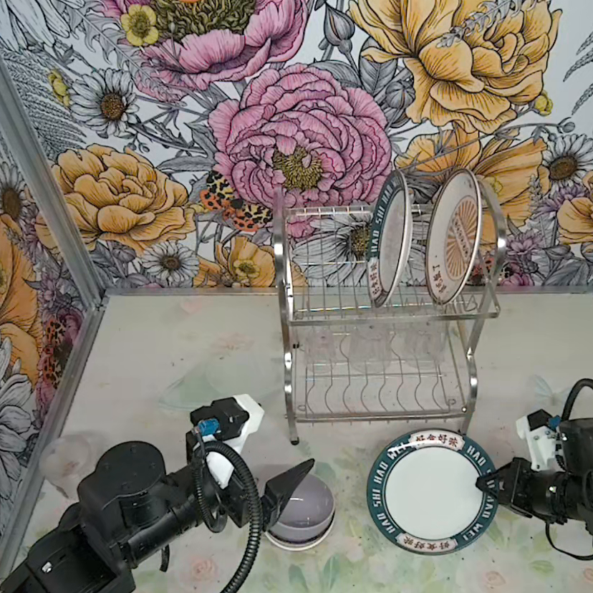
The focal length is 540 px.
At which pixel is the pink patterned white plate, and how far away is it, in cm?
(450, 255), 85.8 cm
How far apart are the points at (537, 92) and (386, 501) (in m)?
0.744
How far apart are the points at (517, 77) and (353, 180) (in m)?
0.338
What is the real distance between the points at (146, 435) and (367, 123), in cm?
70.5
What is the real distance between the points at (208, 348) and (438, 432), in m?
0.518
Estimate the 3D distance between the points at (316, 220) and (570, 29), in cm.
55.3
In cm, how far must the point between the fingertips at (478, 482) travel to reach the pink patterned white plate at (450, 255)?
35.3
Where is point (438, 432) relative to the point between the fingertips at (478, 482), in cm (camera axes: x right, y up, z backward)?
-5.0, 6.7, -5.7
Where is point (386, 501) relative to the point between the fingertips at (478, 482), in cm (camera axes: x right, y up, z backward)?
-13.8, -3.5, -1.9
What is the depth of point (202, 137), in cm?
100.7
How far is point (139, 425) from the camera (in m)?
1.025
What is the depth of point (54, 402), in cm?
110.9
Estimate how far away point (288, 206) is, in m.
1.123
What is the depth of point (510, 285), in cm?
130.3
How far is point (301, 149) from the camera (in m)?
1.022
